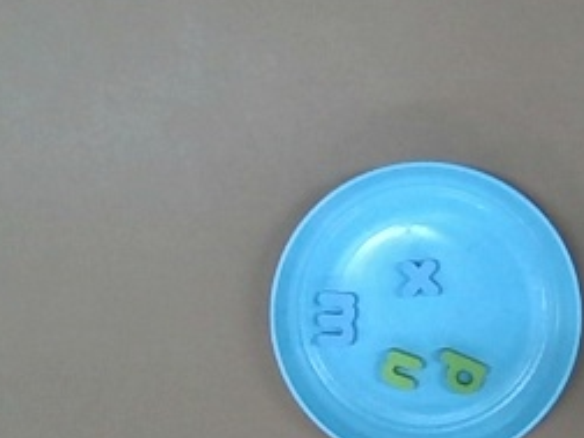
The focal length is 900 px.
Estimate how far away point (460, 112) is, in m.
0.59
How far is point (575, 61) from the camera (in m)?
0.58
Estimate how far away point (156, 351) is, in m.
0.61
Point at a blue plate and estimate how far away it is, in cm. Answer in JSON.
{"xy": [425, 314], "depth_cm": 59.7}
